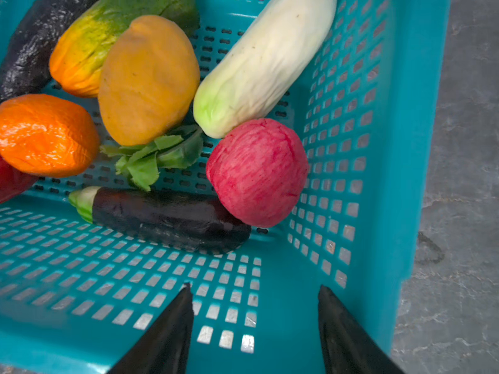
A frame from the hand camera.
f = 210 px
I'm trying to figure out where the food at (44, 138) is compared to the tips of the gripper fingers. Can you give me x, y, z in m? The axes follow the camera: x forward, y right, z up.
Answer:
0.050, -0.143, 0.077
How many m is the dark eggplant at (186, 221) from the camera along each axis? The axes are x forward, y right, z up; give signed x, y, z.
Answer:
0.151, -0.049, -0.028
